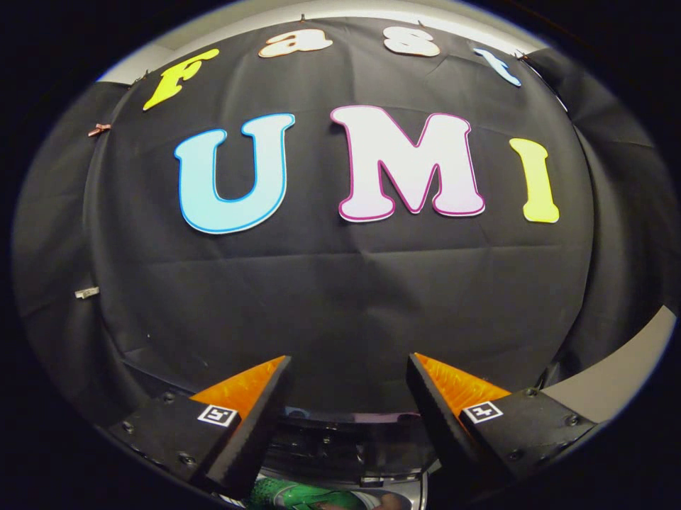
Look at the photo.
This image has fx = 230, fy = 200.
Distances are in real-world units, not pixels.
> Kindly provide the distance between pixel x=179, y=234 and pixel x=401, y=292. Tell me briefly.
The distance from pixel x=179, y=234 to pixel x=401, y=292 is 55.9 centimeters.
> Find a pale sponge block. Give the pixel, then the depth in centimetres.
There isn't a pale sponge block in this view.
> Please report the distance between the lens and the black cloth wall located at x=345, y=297. Use a full sentence.
From the lens, the black cloth wall located at x=345, y=297 is about 50.3 centimeters away.
